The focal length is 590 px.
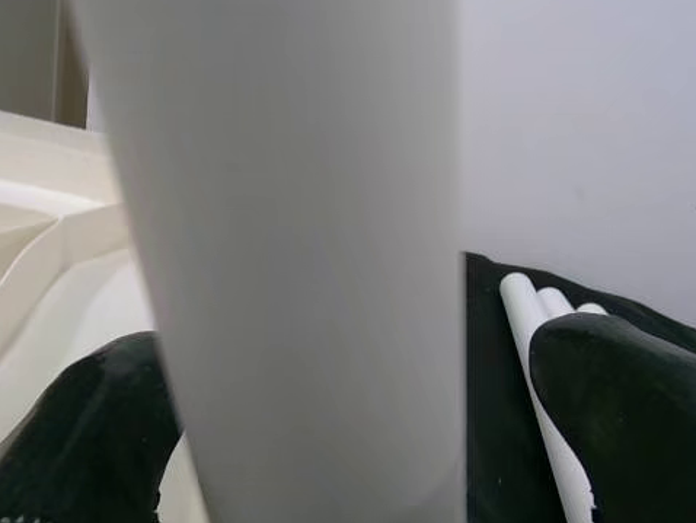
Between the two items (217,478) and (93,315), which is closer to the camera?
(217,478)

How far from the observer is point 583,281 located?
22.19 inches

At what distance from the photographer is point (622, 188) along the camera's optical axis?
532 millimetres

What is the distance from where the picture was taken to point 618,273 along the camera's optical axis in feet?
1.829

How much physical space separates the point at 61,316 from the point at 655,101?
18.88 inches

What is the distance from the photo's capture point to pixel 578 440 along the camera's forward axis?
8.8 cm

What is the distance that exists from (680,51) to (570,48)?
8.4 centimetres

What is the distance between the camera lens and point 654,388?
74 millimetres

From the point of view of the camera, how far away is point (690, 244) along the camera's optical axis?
54.1 cm

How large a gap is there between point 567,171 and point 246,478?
1.686 feet

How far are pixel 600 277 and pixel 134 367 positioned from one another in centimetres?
55.2

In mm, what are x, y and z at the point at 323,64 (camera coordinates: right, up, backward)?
(-3, 20, -61)

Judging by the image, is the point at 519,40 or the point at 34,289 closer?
the point at 34,289

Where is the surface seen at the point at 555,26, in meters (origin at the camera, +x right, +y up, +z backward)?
(0.166, 0.188, -0.492)

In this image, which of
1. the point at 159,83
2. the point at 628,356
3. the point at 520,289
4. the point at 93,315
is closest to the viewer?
the point at 159,83

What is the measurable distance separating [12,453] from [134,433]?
0.54 inches

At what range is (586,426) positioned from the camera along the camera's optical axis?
85 mm

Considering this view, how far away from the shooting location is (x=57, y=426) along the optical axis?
0.064m

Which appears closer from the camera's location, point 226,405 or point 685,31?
point 226,405

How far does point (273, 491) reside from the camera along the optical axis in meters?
0.070

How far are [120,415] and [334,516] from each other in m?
0.028

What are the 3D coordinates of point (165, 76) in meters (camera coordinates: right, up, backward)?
(-0.018, 0.019, -0.059)

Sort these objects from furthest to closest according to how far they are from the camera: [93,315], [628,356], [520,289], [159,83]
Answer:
[520,289] > [93,315] > [628,356] > [159,83]
